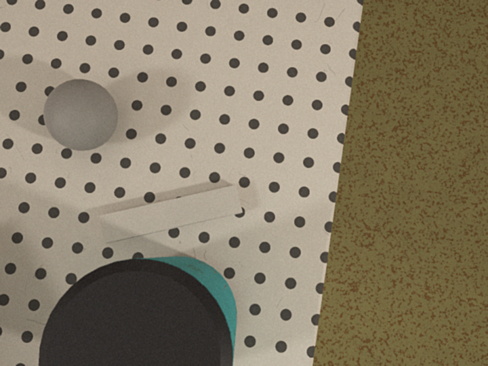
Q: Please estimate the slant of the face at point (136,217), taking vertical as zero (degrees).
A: roughly 90 degrees
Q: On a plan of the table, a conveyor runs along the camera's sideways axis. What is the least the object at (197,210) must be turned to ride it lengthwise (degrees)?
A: roughly 13 degrees
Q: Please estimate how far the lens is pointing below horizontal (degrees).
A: roughly 82 degrees
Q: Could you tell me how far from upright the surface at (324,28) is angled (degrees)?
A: roughly 90 degrees
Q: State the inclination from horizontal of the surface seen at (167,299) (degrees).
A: roughly 0 degrees
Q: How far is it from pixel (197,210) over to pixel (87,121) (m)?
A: roughly 0.077 m
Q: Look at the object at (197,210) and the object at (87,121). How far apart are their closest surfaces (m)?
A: roughly 0.038 m
